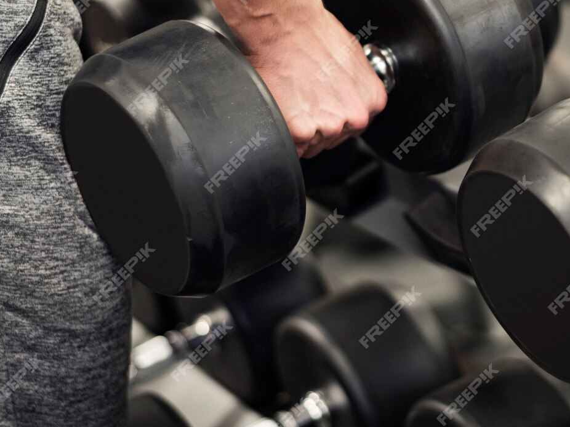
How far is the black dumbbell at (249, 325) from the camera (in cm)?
144.6
